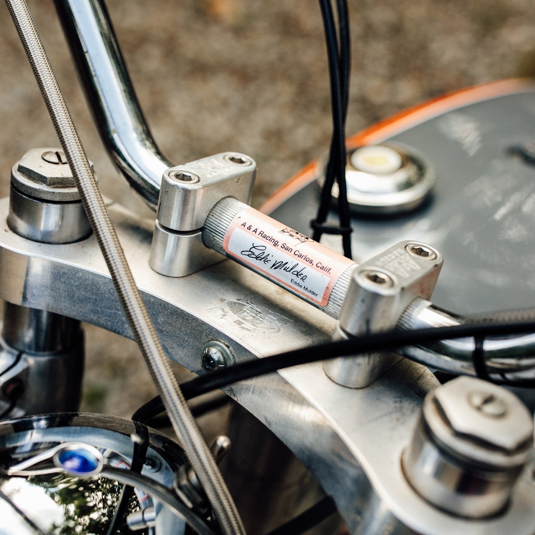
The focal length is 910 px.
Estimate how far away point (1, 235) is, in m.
0.464
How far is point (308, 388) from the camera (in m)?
0.397
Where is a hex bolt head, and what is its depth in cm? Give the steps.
Pixel: (45, 175)
Edge pixels: (14, 163), (80, 193)
Size in the image = √((80 - 14)² + (193 - 163)²) = 72 px
Actual size ≈ 3.6 cm
Distance = focal length × actual size / size in the image = 910 × 3.6 / 72 = 45.5 cm
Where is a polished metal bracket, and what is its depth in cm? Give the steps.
Pixel: (381, 306)
Edge pixels: (338, 383), (417, 241)
Size in the image = √((417 - 338)² + (383 - 241)²) = 162 px
Actual size ≈ 7.0 cm
Distance = focal length × actual size / size in the image = 910 × 7.0 / 162 = 39.3 cm
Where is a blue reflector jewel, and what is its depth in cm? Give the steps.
Pixel: (80, 459)
Edge pixels: (53, 456), (102, 462)
Size in the image = √((102 - 53)² + (462 - 456)²) = 49 px
Actual size ≈ 2.1 cm
Distance = focal length × actual size / size in the image = 910 × 2.1 / 49 = 39.0 cm
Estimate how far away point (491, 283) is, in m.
0.608
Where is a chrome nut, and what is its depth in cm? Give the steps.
Pixel: (480, 422)
Edge pixels: (427, 395), (530, 445)
Size in the image = √((530 - 427)² + (445 - 395)²) = 114 px
Actual size ≈ 4.3 cm
Distance = focal length × actual size / size in the image = 910 × 4.3 / 114 = 34.3 cm
